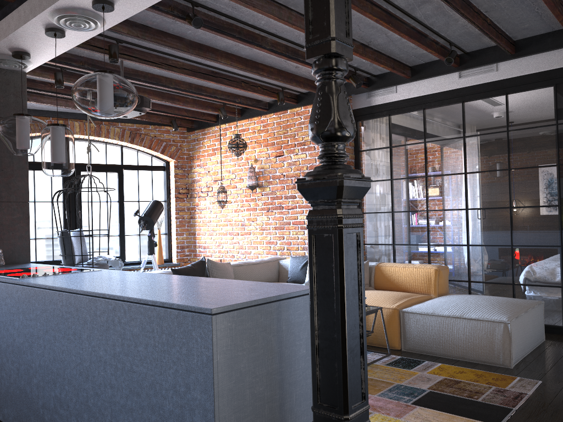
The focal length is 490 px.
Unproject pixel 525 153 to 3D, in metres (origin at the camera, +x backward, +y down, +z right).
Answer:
(-4.68, -0.59, 2.35)

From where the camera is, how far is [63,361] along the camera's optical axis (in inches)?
90.7

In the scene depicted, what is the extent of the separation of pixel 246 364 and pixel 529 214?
3.90 meters

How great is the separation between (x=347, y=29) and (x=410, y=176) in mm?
3943

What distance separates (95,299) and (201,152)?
558cm

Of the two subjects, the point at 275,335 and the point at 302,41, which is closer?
the point at 275,335

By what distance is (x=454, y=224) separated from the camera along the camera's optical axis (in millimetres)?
5140

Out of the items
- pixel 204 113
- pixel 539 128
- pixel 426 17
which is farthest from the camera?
pixel 204 113

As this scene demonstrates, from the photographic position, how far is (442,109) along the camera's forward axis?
17.1ft

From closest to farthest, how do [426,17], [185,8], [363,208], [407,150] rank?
[185,8] → [426,17] → [407,150] → [363,208]

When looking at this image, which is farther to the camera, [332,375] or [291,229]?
[291,229]

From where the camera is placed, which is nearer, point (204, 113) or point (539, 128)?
point (539, 128)

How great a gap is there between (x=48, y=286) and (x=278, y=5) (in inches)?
97.7

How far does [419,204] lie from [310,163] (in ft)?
4.85

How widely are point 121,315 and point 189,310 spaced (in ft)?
1.44

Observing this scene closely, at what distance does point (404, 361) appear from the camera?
378 centimetres

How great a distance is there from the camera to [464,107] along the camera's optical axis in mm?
5063

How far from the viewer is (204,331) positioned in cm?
163

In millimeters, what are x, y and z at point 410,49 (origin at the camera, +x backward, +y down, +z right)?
(-4653, -1576, 1236)

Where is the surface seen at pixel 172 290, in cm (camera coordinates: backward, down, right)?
(-209, 33, -46)

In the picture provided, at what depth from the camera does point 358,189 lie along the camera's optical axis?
5.46ft

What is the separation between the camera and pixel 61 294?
2309 millimetres

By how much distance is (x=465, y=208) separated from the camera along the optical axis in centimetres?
507
